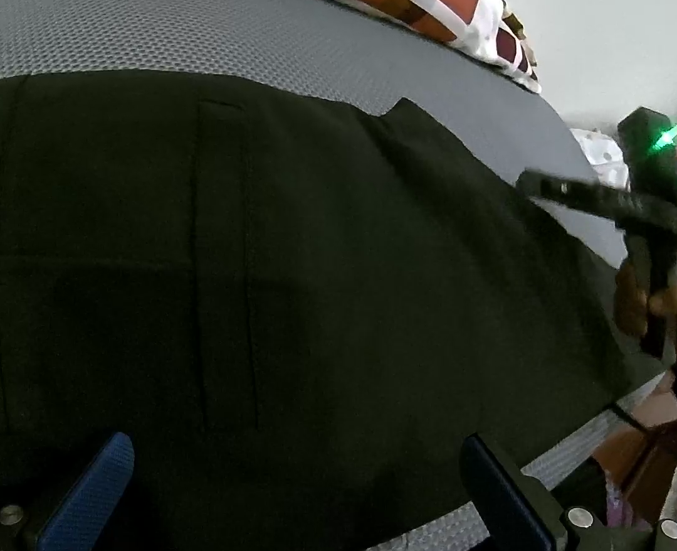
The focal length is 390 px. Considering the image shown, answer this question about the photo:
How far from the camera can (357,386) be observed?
14.1 cm

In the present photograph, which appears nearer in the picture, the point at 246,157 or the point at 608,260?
the point at 246,157

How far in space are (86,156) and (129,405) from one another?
78 mm

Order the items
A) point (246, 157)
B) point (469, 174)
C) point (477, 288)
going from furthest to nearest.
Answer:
point (469, 174) > point (477, 288) > point (246, 157)

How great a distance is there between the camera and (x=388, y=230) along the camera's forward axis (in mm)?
180

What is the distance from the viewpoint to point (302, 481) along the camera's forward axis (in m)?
0.12

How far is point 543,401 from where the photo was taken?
8.62 inches

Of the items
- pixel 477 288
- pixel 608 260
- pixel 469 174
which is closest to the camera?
pixel 477 288

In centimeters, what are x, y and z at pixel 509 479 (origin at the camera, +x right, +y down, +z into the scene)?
(4.5, 4.9, 8.1)

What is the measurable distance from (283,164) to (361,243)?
1.87 inches

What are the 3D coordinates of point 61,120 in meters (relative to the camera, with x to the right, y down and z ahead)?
(-0.087, -0.053, 0.094)

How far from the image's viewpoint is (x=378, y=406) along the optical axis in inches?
5.71

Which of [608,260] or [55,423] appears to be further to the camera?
[608,260]

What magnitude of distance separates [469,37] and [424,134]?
1.095ft

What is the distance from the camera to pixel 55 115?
0.09 meters

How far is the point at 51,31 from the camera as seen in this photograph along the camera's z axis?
0.508ft

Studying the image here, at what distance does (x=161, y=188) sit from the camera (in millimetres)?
112

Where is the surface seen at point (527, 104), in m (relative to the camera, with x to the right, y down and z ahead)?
(0.326, -0.295, 0.557)

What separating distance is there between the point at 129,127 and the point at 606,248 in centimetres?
60.4

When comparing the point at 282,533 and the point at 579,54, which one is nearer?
the point at 282,533

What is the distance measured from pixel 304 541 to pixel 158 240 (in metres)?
0.12

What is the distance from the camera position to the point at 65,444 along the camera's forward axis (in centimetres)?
7.8

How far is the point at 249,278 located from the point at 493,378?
0.15m
